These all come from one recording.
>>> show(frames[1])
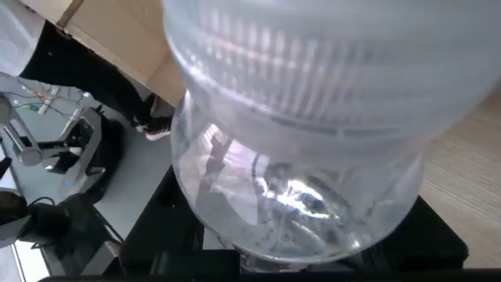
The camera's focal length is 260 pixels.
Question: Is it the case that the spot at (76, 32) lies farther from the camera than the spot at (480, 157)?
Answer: yes

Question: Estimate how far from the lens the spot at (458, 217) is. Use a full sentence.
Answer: The z-distance from the camera to the spot at (458, 217) is 355 mm.

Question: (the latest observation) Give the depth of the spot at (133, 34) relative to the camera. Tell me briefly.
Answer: The camera depth at the spot at (133, 34) is 707 mm.

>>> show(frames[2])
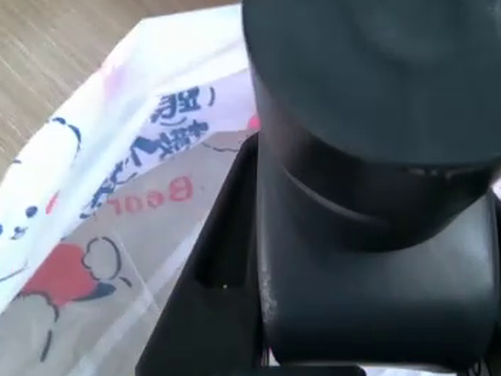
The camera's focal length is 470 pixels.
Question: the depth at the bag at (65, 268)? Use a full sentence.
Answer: The distance from the camera to the bag at (65, 268) is 294 mm.

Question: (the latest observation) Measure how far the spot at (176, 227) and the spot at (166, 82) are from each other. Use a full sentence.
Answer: The distance separating the spot at (176, 227) and the spot at (166, 82) is roughly 94 mm.

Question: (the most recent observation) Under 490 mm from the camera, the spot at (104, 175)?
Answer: yes

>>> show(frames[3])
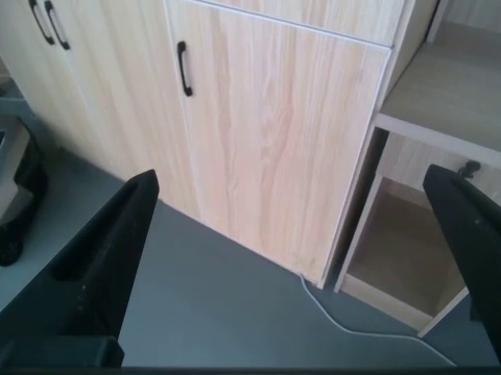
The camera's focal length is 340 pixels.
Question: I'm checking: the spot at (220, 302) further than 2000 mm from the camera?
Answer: no

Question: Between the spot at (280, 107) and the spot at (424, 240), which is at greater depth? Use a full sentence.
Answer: Looking at the spot at (280, 107) and the spot at (424, 240), the one further back is the spot at (424, 240).

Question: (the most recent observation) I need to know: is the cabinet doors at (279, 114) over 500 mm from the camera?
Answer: yes

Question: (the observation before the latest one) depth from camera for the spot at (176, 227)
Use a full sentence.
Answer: From the lens, the spot at (176, 227) is about 301 mm away.

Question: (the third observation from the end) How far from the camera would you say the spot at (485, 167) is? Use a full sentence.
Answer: The spot at (485, 167) lies at roughly 361 mm from the camera.

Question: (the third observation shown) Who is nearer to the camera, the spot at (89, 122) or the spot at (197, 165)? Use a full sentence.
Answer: The nearer to the camera, of the spot at (89, 122) and the spot at (197, 165), is the spot at (197, 165).

